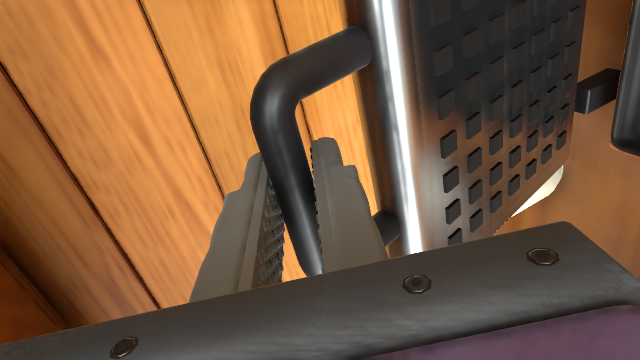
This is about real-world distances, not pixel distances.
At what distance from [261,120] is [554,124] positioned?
0.697 feet

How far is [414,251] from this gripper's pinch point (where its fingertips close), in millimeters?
75

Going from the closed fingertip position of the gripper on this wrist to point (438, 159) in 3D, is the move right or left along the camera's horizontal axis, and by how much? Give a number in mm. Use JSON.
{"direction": "right", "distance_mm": 65}

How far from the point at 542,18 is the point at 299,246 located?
0.567 feet

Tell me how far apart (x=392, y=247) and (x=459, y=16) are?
0.12 meters

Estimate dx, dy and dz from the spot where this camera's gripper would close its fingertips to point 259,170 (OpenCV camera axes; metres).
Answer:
(-0.014, 0.001, -0.025)

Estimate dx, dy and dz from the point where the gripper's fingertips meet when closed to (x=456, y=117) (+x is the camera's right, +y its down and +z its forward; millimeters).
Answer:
(73, -24, 5)

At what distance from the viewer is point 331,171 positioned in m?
0.14

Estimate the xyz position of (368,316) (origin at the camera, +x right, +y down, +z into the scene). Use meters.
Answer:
(0.007, 0.021, 0.064)

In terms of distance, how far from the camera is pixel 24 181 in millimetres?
345

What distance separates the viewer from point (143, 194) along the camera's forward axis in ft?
1.29

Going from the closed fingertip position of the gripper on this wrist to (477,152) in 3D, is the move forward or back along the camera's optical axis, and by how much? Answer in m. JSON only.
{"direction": "forward", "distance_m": 0.023}

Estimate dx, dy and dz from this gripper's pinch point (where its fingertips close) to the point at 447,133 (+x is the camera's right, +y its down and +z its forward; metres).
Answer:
(0.069, -0.017, 0.004)

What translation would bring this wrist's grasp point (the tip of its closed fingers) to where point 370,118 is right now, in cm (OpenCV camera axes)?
(3.2, -2.2, -0.9)

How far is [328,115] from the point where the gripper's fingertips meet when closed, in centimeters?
27.4

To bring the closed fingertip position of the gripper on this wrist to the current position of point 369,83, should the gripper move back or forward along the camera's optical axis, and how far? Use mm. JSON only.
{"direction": "back", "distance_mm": 20}

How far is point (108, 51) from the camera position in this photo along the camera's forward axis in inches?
13.15

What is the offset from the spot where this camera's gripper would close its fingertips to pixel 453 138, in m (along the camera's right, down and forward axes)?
(0.072, -0.014, 0.005)

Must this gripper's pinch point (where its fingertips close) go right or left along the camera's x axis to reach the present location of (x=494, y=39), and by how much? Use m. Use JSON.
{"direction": "right", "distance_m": 0.090}

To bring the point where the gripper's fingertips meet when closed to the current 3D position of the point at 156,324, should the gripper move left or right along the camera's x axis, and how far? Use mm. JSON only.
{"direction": "left", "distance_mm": 19}
